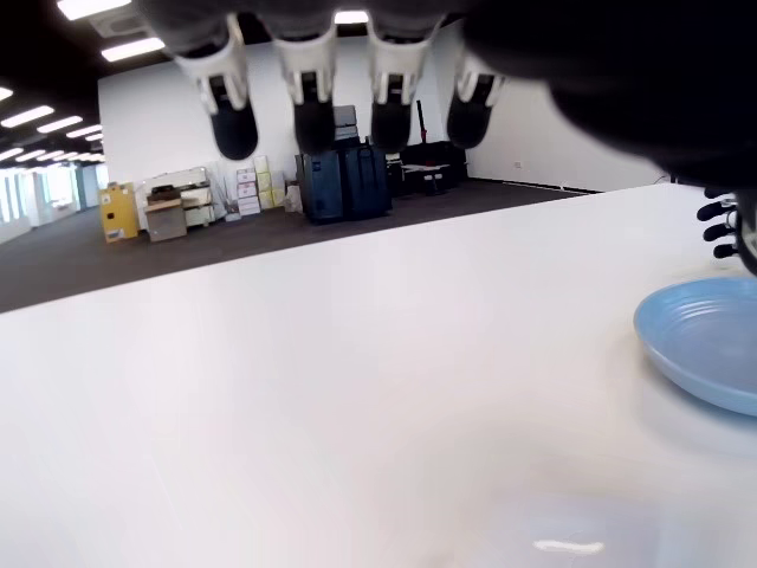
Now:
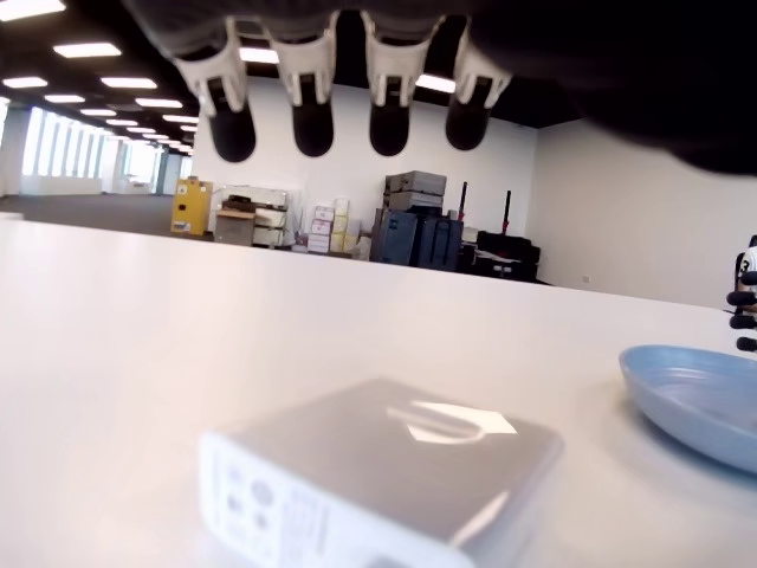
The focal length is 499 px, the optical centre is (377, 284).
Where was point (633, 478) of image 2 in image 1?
[683, 450]
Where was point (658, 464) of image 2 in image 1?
[697, 426]
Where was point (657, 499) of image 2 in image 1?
[707, 466]
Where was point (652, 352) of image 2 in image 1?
[655, 300]
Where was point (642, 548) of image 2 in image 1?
[710, 518]
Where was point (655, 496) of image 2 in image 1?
[705, 463]
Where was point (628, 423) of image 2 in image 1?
[658, 385]
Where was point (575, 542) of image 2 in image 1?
[662, 532]
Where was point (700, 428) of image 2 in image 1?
[729, 395]
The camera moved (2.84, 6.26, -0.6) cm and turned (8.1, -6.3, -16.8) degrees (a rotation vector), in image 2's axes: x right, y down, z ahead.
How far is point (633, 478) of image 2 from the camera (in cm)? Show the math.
In image 1: (683, 450)
Lens distortion: too large to triangulate
Depth by eye ~ 14.9 cm
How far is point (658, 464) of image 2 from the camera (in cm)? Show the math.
In image 1: (697, 426)
Lens distortion: too large to triangulate
Depth by eye ~ 15.9 cm
